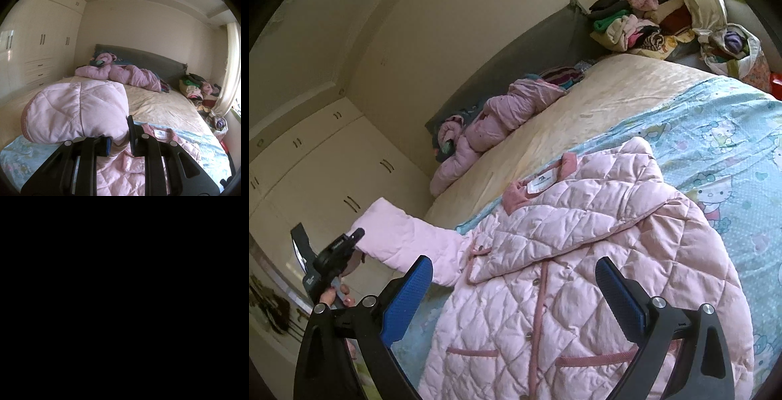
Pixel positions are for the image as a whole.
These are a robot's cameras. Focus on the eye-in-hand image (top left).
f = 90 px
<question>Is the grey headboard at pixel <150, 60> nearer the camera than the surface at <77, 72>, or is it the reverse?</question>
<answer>The surface at <77, 72></answer>
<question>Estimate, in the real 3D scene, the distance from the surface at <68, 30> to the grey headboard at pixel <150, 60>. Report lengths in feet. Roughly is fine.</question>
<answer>7 feet</answer>
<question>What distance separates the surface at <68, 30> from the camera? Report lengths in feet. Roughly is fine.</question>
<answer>5 feet</answer>
